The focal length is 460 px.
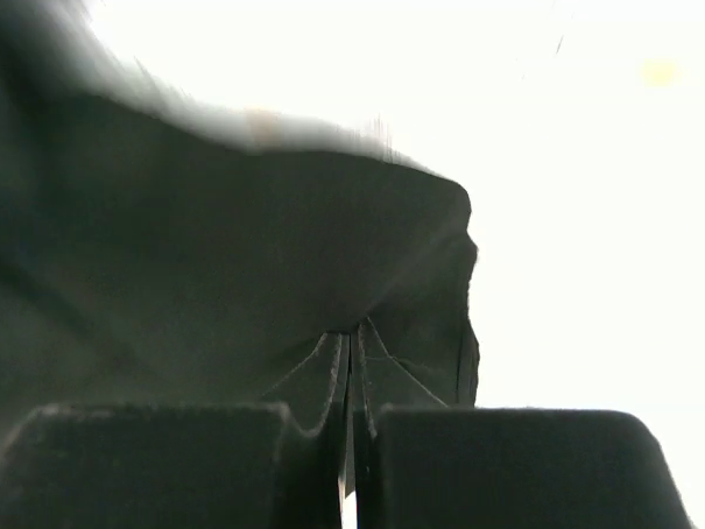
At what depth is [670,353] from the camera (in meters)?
0.273

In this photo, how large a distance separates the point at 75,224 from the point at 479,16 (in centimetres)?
18.4

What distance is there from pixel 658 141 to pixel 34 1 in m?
0.268

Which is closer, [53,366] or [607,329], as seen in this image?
[53,366]

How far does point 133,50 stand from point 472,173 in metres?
0.151

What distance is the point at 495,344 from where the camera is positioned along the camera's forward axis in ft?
0.844

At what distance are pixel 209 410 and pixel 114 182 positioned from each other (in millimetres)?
175

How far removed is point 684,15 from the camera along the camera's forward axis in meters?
0.195

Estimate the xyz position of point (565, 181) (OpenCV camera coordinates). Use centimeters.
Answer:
(10.4, -4.1, 22.1)

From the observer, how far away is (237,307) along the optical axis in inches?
7.09

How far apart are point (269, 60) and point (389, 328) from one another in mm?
119

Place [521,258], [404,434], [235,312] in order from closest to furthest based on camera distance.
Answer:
1. [404,434]
2. [235,312]
3. [521,258]

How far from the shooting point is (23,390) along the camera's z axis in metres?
0.194

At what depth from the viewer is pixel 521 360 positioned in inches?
10.40

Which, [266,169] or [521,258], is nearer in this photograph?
[266,169]

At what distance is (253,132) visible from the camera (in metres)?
0.190

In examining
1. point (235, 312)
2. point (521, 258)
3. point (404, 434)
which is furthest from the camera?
point (521, 258)

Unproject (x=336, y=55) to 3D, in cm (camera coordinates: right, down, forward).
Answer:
(-0.7, -8.6, 18.8)

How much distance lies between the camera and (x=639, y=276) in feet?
0.815

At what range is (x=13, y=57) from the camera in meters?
0.168

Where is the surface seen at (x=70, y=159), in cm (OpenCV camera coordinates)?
(-11.1, -4.2, 18.0)

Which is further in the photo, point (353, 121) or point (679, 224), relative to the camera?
point (679, 224)

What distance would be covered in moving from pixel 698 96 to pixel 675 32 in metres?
0.033
